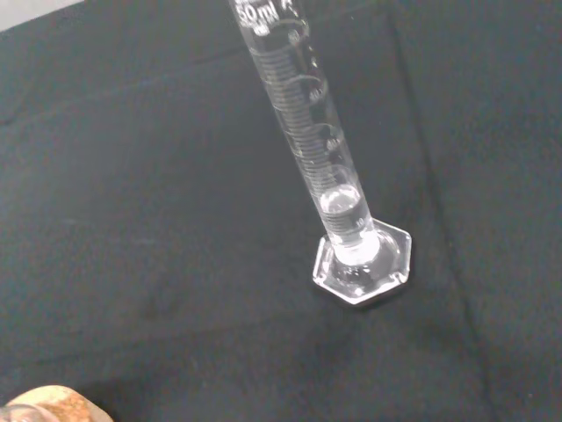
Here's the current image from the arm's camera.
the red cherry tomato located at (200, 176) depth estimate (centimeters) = Not in view.
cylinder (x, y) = (318, 154)
